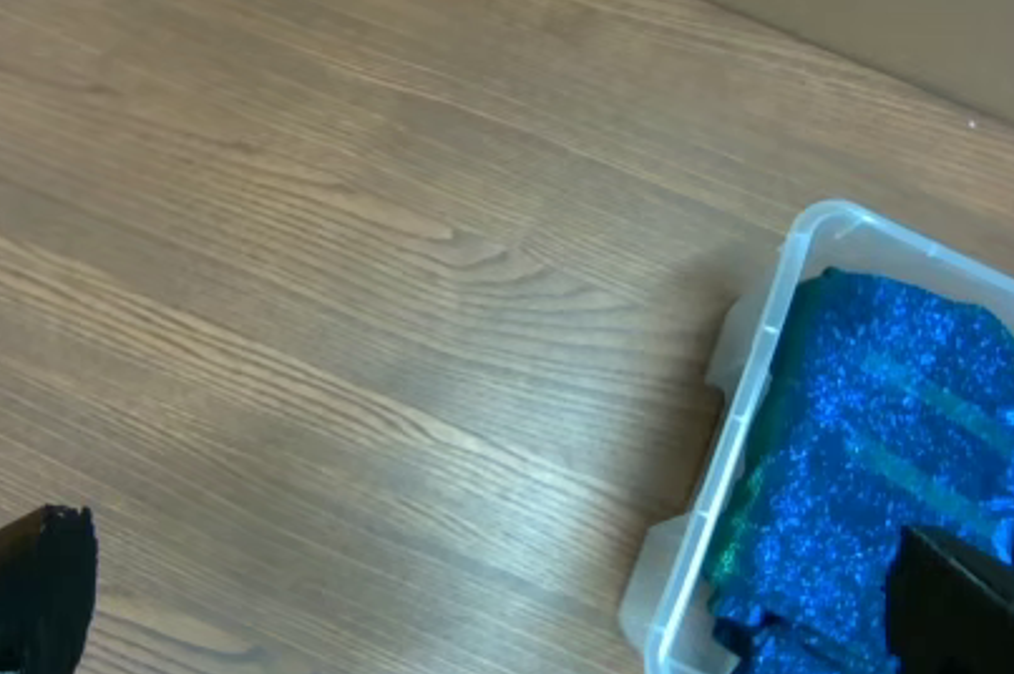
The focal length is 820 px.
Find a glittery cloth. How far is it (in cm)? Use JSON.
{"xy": [912, 413], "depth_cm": 42.1}
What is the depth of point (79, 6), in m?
0.587
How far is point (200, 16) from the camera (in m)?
0.593
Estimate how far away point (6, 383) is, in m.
0.507
